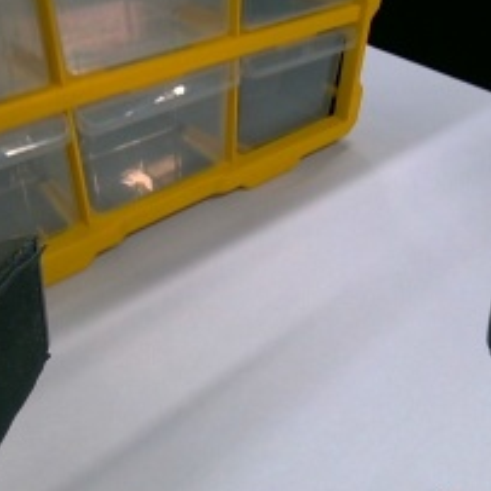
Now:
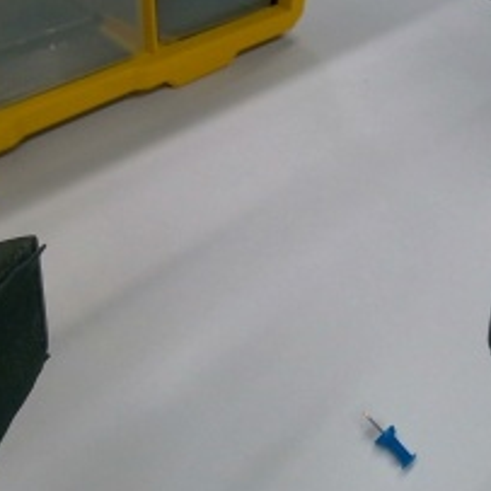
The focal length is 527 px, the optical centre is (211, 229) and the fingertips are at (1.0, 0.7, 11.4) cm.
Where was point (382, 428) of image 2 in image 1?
out of view
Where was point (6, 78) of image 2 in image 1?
[117, 191]
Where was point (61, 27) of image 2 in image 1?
[164, 149]
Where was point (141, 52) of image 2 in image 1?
[222, 161]
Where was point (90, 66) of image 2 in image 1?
[182, 176]
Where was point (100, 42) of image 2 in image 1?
[192, 156]
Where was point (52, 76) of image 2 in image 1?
[152, 186]
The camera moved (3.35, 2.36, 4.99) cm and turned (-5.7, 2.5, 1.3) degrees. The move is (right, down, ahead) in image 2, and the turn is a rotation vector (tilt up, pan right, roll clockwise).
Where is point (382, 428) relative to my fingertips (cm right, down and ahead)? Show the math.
In image 1: out of view, so can't triangulate
Depth by eye ≈ 19.4 cm
Right of the camera = (x - centre x) × depth / focal length = (382 - 211) × 19.4 / 527 = 6.3 cm
Down from the camera = (y - centre y) × depth / focal length = (428 - 229) × 19.4 / 527 = 7.3 cm
From the fingertips = (right, down, depth) - fingertips = (6.3, 7.3, 19.4) - (1.0, 0.7, 11.4) = (5.3, 6.6, 8.0) cm
Would the fingertips close on that exact spot? no
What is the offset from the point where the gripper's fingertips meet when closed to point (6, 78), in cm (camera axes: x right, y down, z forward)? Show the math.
In image 1: (117, 191)
Lens distortion: small
Without the rotation = (117, 191) rotated by (5.7, -2.5, -1.3) degrees = (90, 140)
Shift in x = 90 - 6 = 84 px
Pixels from centre = 90 - 211 = -121 px
Depth = (focal length × move right - pixels from centre × move ahead) / shift = (527 × 3.35 - (-121) × 4.99) / 84 = (1765.45 - (-603.79)) / 84 = 2369.24 / 84 = 28.2 cm
Right of the camera ≈ -11.1 cm
Down from the camera ≈ -8.2 cm
From the fingertips = (right, down, depth) - fingertips = (-11.1, -8.2, 28.2) - (1.0, 0.7, 11.4) = (-12.1, -8.9, 16.8) cm
Would the fingertips close on that exact spot? no
